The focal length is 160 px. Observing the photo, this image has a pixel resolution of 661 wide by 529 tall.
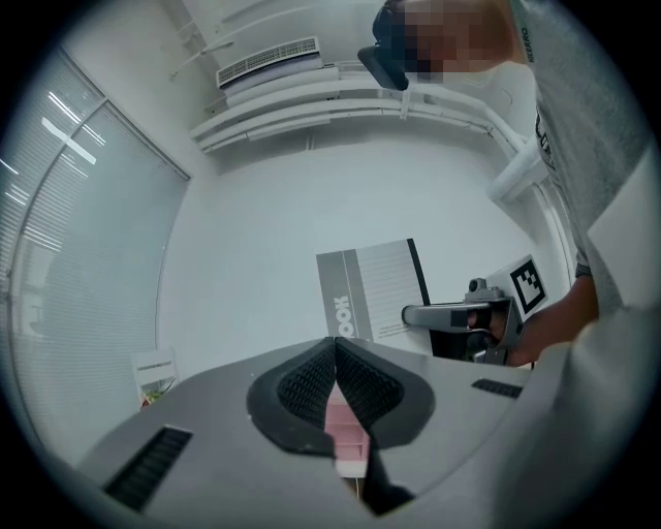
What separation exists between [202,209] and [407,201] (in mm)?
1944

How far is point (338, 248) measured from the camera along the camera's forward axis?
104.3cm

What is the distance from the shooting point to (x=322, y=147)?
142.8 cm

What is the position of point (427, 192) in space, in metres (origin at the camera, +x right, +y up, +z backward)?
(0.804, 0.572, -1.115)

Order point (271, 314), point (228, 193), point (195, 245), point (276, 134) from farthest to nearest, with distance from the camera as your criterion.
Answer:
1. point (276, 134)
2. point (228, 193)
3. point (195, 245)
4. point (271, 314)

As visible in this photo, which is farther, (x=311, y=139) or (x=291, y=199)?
(x=311, y=139)

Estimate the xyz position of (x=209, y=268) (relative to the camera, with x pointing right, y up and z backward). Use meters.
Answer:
(-0.948, -0.053, -1.044)

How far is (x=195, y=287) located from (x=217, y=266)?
25.4 centimetres

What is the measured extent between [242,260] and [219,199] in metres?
0.839

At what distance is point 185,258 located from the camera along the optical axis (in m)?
1.077

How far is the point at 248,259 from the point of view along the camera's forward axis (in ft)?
3.485

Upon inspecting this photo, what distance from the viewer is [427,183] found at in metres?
1.142

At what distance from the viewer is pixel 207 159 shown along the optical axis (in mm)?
1301

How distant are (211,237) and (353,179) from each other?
134.1 cm

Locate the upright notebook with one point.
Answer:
(377,289)

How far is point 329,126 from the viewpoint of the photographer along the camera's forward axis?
154.5 centimetres

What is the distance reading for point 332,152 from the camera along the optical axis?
1384 millimetres

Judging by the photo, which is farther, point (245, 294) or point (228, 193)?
point (228, 193)
